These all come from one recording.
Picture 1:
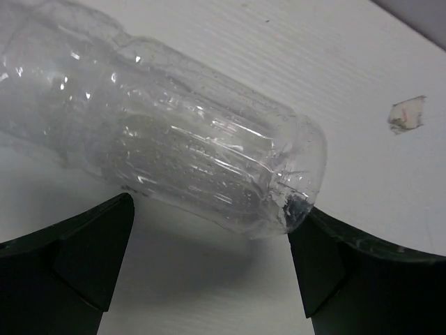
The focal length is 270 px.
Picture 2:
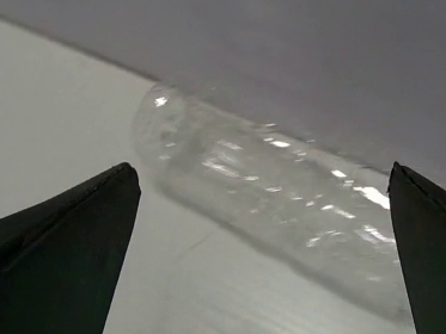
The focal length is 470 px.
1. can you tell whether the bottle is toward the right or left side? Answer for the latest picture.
right
